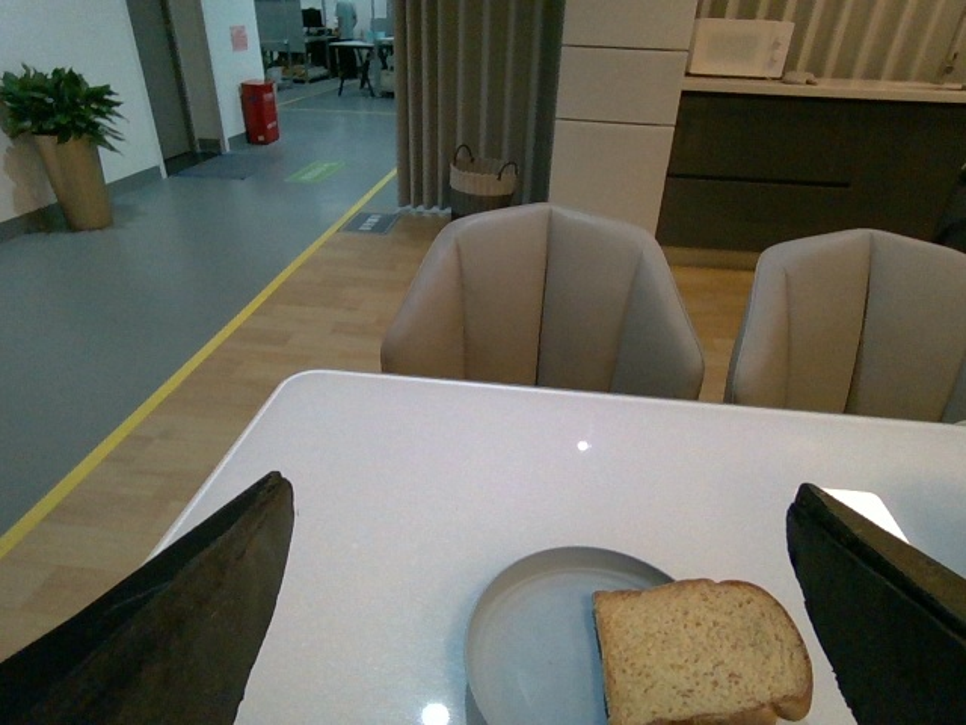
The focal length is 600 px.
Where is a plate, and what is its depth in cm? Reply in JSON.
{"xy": [535, 672], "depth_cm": 44.2}
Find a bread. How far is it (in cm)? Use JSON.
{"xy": [696, 650], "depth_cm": 41.8}
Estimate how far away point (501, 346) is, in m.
0.949
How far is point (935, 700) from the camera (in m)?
0.071
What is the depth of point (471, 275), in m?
0.917
